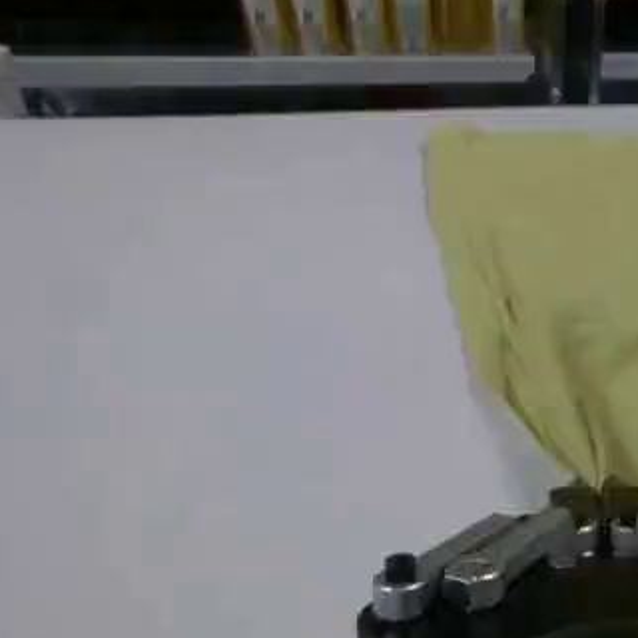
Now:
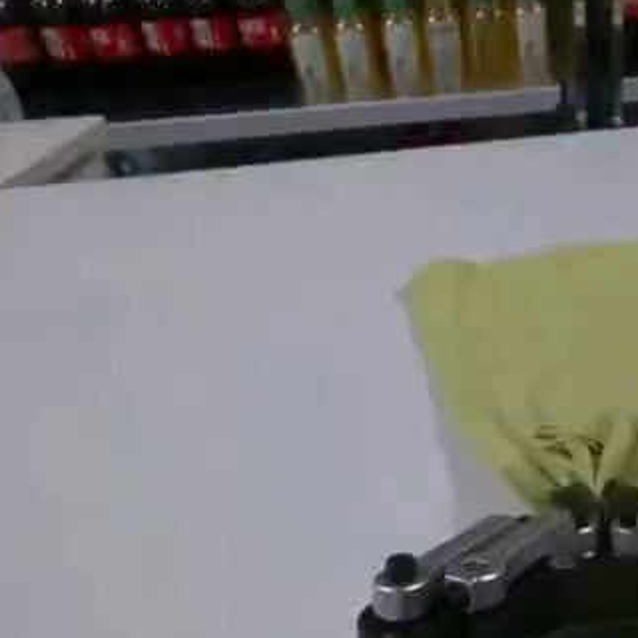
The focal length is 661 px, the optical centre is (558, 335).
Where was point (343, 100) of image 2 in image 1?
[297, 53]
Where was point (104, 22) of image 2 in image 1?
out of view
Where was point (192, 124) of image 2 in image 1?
[122, 66]
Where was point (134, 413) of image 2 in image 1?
out of view
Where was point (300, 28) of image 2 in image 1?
out of view
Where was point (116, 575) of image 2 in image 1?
out of view
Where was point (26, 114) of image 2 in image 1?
out of view
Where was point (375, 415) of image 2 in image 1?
[287, 443]
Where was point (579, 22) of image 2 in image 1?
out of view
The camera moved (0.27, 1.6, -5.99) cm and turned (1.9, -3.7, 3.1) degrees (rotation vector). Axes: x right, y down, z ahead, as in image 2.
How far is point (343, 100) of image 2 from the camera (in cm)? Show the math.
In image 1: (297, 53)
Lens distortion: small
Corrected for the turn = (297, 53) rotated by (-1.9, 3.7, -3.1) degrees = (335, 98)
Disparity in x = 335 − 343 = -8 px, too small to triangulate
Estimated depth ≈ 109.1 cm
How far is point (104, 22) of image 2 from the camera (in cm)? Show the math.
In image 1: out of view, so can't triangulate
Estimated depth ≈ 97.3 cm
